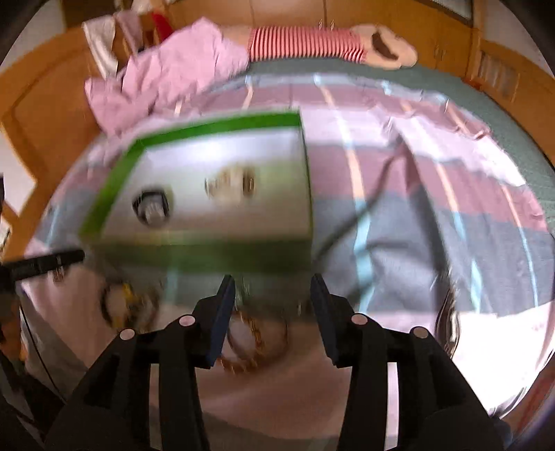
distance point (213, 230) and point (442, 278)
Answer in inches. Approx. 10.6 in.
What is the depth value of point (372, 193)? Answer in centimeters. Approx. 25.7 cm.
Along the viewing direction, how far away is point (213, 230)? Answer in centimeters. Approx. 24.9 cm.
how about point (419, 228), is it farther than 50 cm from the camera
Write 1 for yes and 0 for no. 0
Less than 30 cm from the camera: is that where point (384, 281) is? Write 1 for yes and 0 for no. 1
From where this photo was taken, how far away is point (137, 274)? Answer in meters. Approx. 0.224 m.
